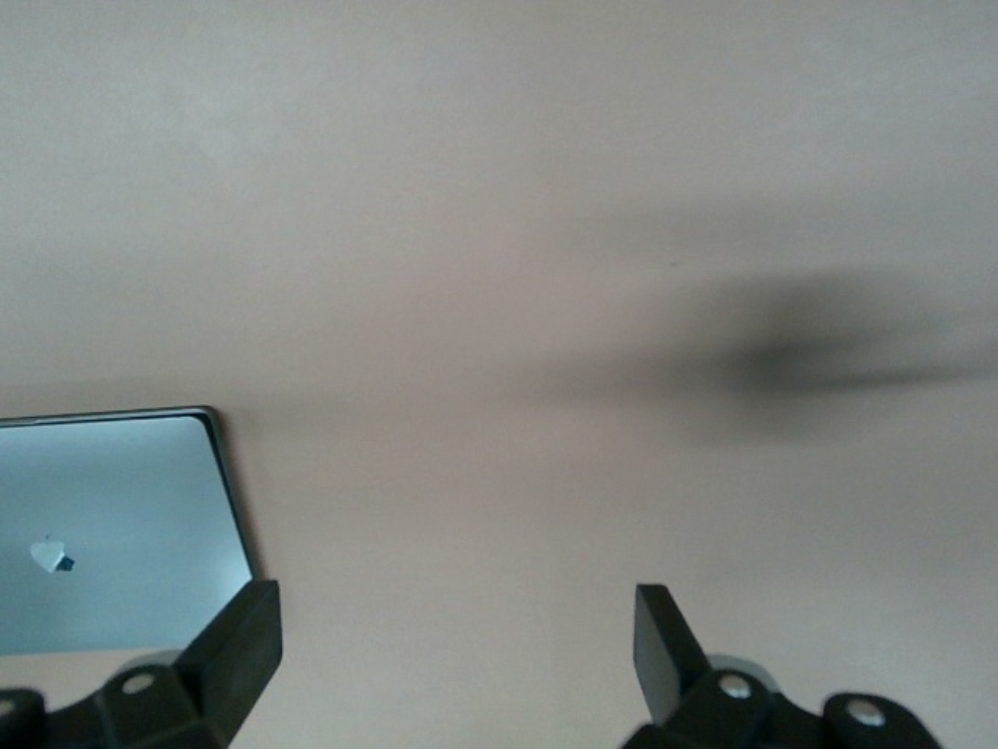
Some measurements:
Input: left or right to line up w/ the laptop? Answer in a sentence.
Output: To line up with the laptop, the gripper must shift left.
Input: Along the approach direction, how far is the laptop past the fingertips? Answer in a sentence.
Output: The forward distance from the fingertips along the approach axis to the laptop is 11.6 inches.
